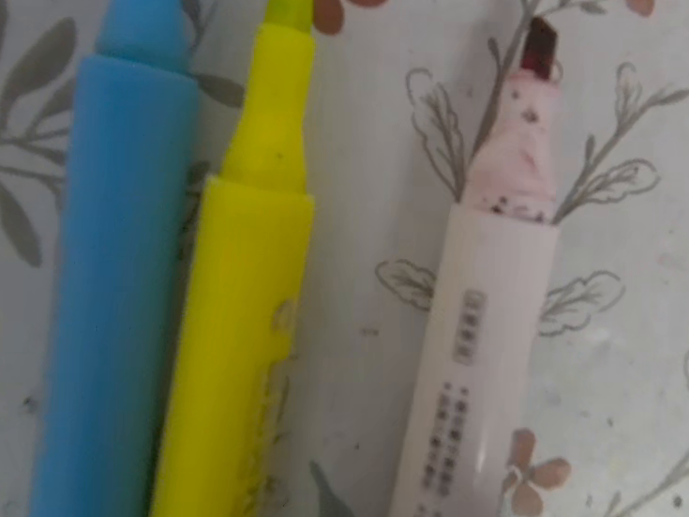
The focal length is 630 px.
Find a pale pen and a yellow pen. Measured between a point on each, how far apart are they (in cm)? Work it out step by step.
Pale pen: pixel (474, 374), depth ≈ 8.2 cm
Yellow pen: pixel (235, 374), depth ≈ 8.3 cm
Offset in the image plane ≈ 3.1 cm
Depth offset = 8.3 - 8.2 = 0.1 cm
Total distance = sqrt(offset in the image plane^2 + depth offset^2) = sqrt(3.1^2 + 0.1^2) = 3.1 cm
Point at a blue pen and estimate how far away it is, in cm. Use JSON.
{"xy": [118, 374], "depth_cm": 8.2}
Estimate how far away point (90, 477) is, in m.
0.08
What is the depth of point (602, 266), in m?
0.10
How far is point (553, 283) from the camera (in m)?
0.10
